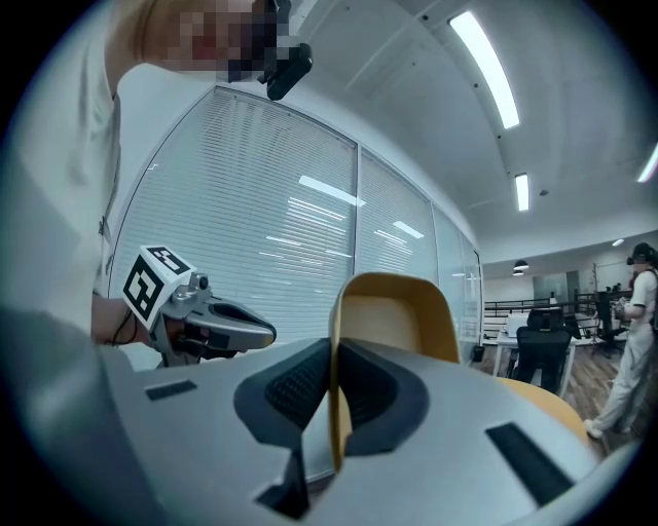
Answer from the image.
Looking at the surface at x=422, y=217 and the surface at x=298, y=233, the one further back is the surface at x=422, y=217.
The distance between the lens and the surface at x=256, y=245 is sixty-one centimetres.
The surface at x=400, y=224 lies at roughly one hundred eighteen centimetres from the camera.
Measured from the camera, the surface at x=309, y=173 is seventy-nine centimetres away.
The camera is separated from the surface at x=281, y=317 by sixty-three centimetres.
